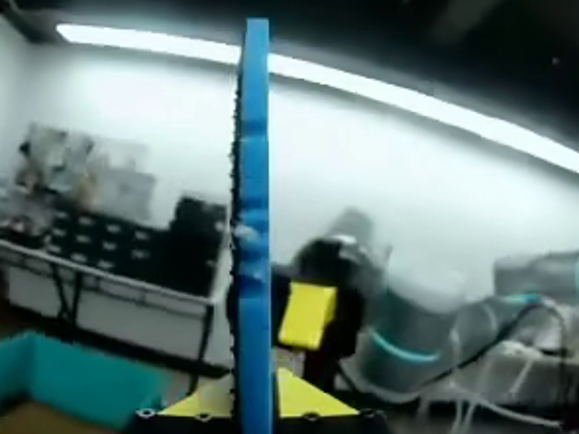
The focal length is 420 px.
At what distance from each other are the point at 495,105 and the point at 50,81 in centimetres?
384.0

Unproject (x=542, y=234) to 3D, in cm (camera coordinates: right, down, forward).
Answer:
(240.1, 16.8, 340.0)

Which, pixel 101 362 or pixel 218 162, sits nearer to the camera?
pixel 101 362

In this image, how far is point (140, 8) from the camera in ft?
9.14

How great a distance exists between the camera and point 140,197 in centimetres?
277.4

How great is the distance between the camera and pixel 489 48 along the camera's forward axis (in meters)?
3.06

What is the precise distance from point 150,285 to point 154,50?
1.79 m

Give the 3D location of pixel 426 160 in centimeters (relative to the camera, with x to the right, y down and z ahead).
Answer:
(115.5, -47.2, 332.4)

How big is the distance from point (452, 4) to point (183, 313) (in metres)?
2.99

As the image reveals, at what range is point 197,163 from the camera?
313.0 centimetres

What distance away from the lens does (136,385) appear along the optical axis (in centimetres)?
67.9

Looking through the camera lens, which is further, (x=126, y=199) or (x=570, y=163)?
(x=570, y=163)

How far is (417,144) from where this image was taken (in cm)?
332.5

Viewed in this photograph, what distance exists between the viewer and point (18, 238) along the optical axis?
2.71 metres

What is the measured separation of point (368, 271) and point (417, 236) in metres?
3.02

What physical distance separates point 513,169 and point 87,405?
3758 millimetres

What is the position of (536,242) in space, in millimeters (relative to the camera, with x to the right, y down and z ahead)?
(2322, 239, 3390)

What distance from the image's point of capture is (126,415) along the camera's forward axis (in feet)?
2.21

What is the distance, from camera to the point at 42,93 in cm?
307.8

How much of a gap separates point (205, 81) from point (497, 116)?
7.797 ft

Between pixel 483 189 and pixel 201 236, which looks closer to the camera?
pixel 201 236

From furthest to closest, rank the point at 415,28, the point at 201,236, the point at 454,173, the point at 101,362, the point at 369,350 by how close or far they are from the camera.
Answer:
the point at 454,173
the point at 415,28
the point at 201,236
the point at 101,362
the point at 369,350

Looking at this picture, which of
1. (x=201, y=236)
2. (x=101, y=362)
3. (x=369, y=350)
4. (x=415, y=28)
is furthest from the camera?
(x=415, y=28)
